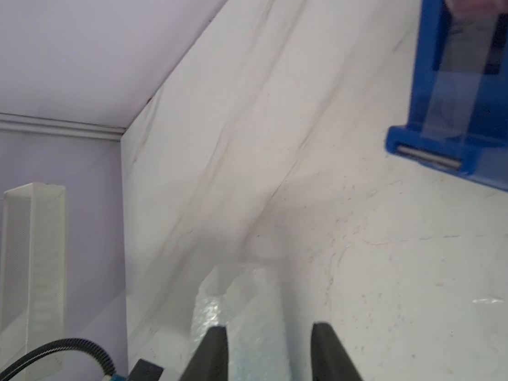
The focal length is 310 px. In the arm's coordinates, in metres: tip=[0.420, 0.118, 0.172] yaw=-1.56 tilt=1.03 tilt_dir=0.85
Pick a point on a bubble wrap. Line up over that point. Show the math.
Bubble wrap: pixel (248, 310)
Spot straight below the gripper: (462, 279)
Gap right in the picture: about -0.142 m
Gap up in the picture: about -0.037 m
Picture right, in the arm's axes = (cos(yaw), sin(yaw)) = (cos(-1.56), sin(-1.56)) = (0.011, -1.000)
Picture up, in the arm's axes = (-sin(yaw), cos(yaw)) = (1.000, 0.011)
Move = gap right * picture right + gap up * picture up = -0.142 * (0.011, -1.000) + (-0.037) * (1.000, 0.011) = (-0.039, 0.142) m
Goal = tip + move = (0.420, 0.118) + (-0.039, 0.142) = (0.381, 0.260) m
Distance to move = sqrt((-0.039)^2 + 0.142^2) = 0.147 m
Lined up already (within 0.02 m)? 0.147 >= 0.02, so no
